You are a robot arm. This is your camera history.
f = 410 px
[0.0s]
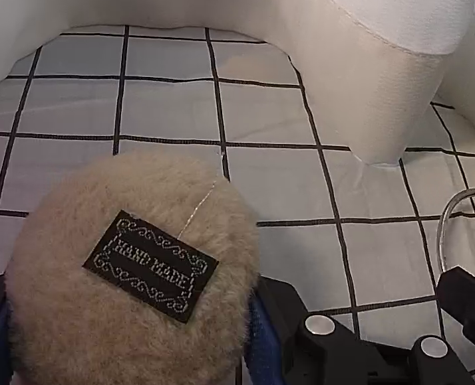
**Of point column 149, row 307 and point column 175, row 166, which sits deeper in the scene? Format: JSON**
{"result": "point column 175, row 166"}

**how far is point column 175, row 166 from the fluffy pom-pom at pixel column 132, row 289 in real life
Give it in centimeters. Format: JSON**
{"result_cm": 3.4}

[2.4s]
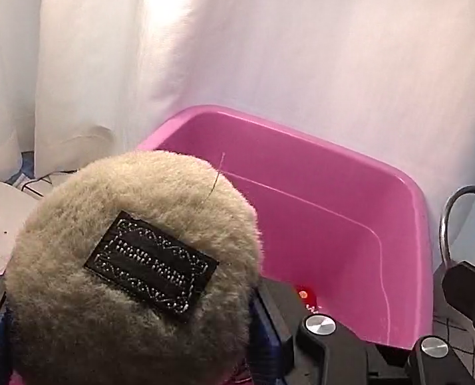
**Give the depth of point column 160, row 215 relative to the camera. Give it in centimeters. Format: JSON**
{"result_cm": 9.0}

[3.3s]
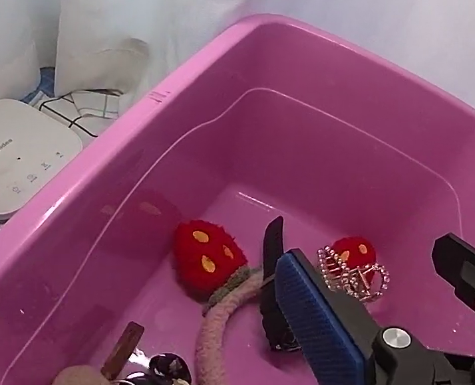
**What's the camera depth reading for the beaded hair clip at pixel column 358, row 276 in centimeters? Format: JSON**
{"result_cm": 35.1}

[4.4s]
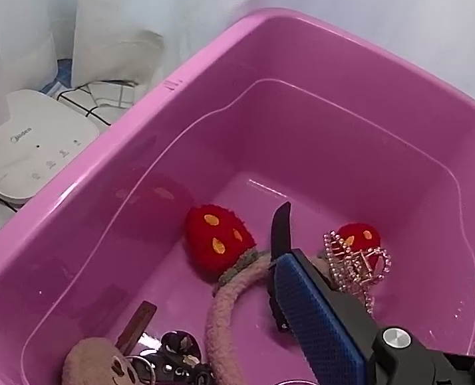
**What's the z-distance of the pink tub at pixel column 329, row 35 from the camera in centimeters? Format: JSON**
{"result_cm": 32.8}

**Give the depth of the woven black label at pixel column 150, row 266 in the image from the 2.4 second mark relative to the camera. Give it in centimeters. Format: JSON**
{"result_cm": 8.4}

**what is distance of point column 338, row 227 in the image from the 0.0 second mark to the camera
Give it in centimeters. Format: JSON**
{"result_cm": 17.5}

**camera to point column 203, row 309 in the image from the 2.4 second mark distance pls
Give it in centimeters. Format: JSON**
{"result_cm": 8.3}

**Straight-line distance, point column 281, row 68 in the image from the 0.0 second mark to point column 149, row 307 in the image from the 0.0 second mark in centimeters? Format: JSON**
{"result_cm": 17.3}

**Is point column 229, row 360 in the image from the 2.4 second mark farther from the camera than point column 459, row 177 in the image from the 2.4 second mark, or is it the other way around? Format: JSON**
{"result": "point column 459, row 177 in the image from the 2.4 second mark"}

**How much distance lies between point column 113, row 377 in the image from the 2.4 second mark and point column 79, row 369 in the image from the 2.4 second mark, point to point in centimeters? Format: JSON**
{"result_cm": 0.7}

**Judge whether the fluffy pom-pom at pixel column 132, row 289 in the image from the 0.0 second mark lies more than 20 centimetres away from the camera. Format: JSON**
{"result": false}

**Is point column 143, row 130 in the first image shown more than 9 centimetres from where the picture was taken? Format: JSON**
{"result": true}

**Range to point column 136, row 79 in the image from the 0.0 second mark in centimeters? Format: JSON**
{"result_cm": 19.3}

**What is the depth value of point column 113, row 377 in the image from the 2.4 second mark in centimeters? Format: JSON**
{"result_cm": 7.6}

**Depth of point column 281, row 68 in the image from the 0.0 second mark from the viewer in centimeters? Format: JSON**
{"result_cm": 22.0}

